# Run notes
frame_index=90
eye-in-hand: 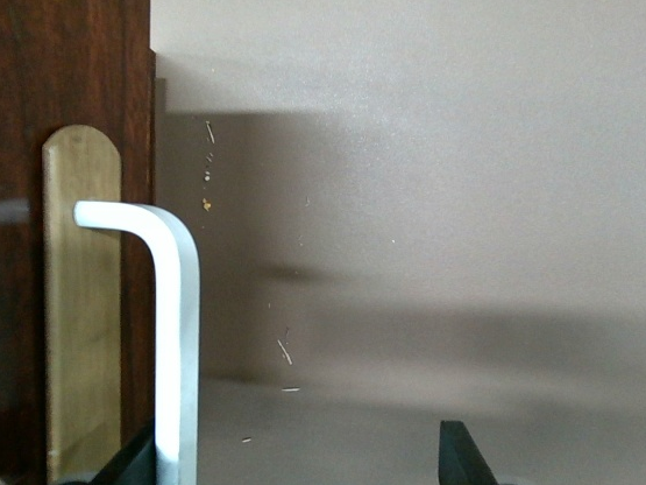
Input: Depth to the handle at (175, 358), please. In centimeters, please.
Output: Approx. 12.9 centimetres
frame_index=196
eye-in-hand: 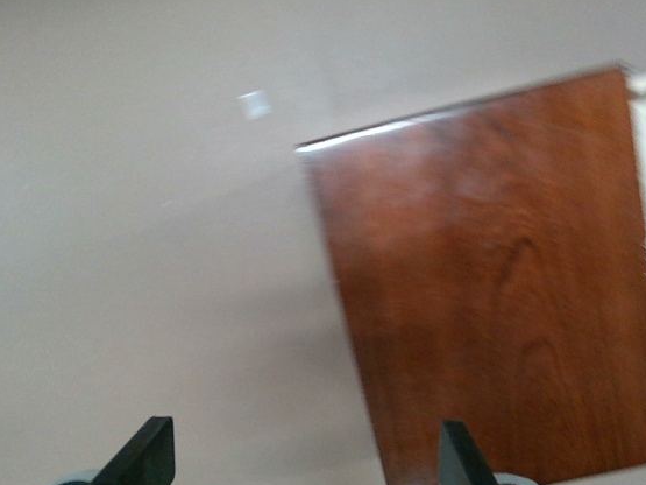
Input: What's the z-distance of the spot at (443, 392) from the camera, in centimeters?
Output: Approx. 37.9 centimetres
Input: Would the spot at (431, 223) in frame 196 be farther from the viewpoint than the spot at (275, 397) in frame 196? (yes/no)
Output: No
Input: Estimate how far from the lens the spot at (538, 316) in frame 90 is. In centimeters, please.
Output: Approx. 24.7 centimetres
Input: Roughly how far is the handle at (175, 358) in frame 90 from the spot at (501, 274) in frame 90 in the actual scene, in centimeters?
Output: Approx. 18.7 centimetres
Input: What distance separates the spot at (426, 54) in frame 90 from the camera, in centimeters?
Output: Approx. 24.9 centimetres
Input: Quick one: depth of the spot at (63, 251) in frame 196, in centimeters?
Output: Approx. 59.1 centimetres
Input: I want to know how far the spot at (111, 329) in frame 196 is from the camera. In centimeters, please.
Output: Approx. 60.5 centimetres
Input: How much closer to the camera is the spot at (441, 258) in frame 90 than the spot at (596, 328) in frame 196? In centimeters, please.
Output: 10.8 centimetres
